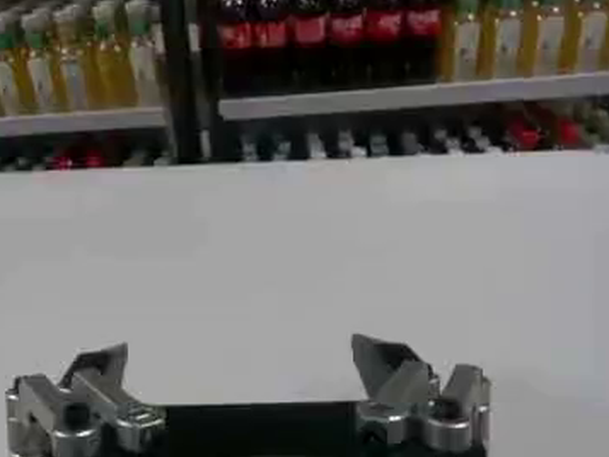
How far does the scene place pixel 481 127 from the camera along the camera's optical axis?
4.370ft

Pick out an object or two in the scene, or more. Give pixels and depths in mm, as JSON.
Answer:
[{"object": "bottle shelves", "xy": [241, 29], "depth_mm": 1085}, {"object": "bare white desk", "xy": [224, 271], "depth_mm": 450}]

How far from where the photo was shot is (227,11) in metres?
1.074

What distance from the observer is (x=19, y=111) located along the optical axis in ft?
3.670

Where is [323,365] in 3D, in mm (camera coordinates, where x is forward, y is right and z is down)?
(353, 10, 85)

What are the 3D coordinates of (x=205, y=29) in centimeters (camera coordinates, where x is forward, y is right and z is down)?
(109.0, -19.5, -38.7)

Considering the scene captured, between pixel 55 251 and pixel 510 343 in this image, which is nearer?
pixel 510 343

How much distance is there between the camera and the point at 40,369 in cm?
34.7

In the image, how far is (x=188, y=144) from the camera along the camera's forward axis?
1064 mm

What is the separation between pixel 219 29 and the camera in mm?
1090

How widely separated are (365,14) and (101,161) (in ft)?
2.058

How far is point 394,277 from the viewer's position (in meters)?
0.442

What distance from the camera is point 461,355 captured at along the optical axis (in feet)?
1.186

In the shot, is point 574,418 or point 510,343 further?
point 510,343

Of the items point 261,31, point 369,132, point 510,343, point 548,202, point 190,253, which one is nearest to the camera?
point 510,343

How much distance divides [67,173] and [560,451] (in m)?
0.569

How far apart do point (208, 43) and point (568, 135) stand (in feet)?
2.450

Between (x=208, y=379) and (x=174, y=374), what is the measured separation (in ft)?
0.073
